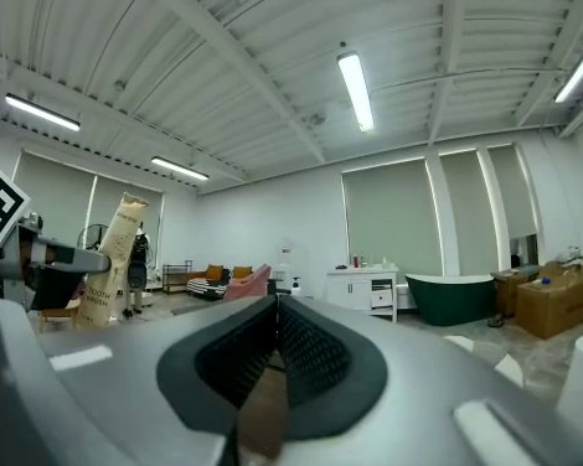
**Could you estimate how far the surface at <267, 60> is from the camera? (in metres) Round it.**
1.3 m.

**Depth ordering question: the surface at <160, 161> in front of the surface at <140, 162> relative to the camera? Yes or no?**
Yes.

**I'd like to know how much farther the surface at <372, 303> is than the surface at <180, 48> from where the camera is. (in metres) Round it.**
1.4 m.

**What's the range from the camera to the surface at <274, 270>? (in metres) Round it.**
3.3 m.

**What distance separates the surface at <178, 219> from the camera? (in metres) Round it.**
4.4 m.

